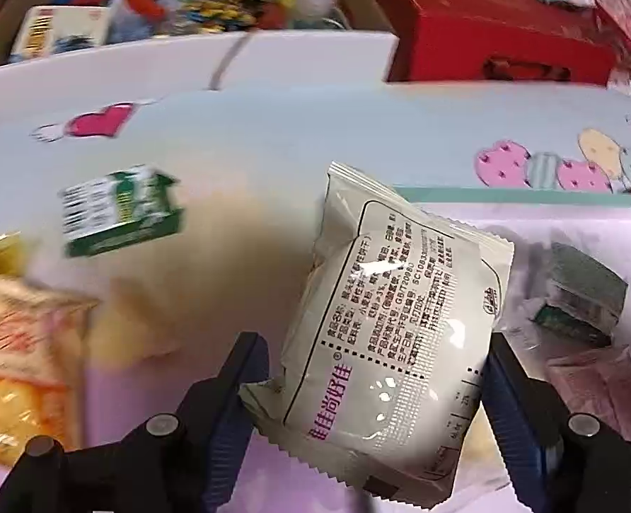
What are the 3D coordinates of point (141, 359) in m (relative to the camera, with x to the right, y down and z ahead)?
(-0.093, 0.055, 0.214)

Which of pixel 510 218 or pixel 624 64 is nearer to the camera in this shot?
pixel 510 218

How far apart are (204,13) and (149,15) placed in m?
0.064

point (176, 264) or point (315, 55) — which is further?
point (315, 55)

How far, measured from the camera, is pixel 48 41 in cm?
34.8

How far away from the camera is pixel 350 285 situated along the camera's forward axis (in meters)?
0.106

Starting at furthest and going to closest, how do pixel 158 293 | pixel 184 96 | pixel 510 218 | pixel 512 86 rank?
pixel 512 86 → pixel 184 96 → pixel 510 218 → pixel 158 293

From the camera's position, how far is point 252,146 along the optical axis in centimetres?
30.5

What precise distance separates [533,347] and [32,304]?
27.8 centimetres

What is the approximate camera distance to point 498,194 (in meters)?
0.276

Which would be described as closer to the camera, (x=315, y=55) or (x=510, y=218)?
(x=510, y=218)

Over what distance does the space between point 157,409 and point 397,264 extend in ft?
0.517

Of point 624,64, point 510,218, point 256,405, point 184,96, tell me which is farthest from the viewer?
point 624,64

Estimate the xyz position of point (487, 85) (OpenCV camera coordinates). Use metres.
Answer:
(0.174, -0.175, 0.395)

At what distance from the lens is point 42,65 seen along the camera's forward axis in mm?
282

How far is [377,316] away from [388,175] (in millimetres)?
219

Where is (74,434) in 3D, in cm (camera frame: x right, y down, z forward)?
(-11.6, 8.5, 17.2)

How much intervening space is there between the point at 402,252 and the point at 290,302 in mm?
142

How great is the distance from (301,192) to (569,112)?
31.0cm

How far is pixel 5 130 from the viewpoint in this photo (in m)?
0.284

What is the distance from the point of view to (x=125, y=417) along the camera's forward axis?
0.643 ft

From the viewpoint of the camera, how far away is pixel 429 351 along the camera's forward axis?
10.2 centimetres

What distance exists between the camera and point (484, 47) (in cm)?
41.4
